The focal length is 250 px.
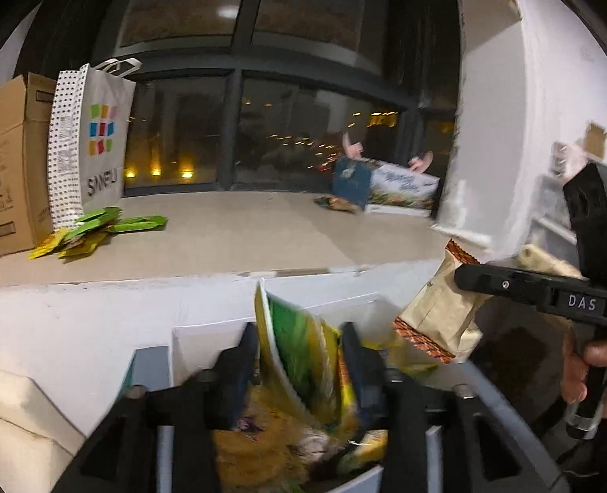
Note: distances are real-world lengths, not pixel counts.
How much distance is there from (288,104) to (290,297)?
0.698m

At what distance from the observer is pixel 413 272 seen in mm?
461

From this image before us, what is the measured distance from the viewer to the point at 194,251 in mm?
376

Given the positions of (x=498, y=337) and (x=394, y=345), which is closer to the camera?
(x=394, y=345)

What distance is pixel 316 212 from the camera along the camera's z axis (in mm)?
672

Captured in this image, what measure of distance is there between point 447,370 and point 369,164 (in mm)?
612

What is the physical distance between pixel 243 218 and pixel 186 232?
0.143m

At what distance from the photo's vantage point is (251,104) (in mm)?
725

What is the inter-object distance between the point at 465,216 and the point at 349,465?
804mm

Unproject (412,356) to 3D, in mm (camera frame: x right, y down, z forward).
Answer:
(135, 132, 261)

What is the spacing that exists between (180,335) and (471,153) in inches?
36.42

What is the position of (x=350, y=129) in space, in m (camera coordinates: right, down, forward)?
(0.182, -0.455, 0.874)

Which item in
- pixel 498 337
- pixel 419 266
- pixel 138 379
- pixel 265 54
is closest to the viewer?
pixel 138 379

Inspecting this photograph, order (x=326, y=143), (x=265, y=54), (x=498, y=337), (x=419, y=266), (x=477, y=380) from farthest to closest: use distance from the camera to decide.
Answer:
(x=498, y=337) > (x=326, y=143) > (x=265, y=54) > (x=419, y=266) > (x=477, y=380)

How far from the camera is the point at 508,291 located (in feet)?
0.402

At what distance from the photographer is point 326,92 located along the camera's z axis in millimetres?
783

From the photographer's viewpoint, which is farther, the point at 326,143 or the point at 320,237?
the point at 326,143

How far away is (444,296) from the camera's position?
6.02 inches

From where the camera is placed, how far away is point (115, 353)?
0.989 feet

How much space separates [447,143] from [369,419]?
1018 millimetres

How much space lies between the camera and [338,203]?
0.687 meters

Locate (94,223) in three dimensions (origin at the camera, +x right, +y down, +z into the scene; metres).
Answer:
(-0.365, -0.050, 0.318)

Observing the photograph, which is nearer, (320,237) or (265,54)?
(320,237)
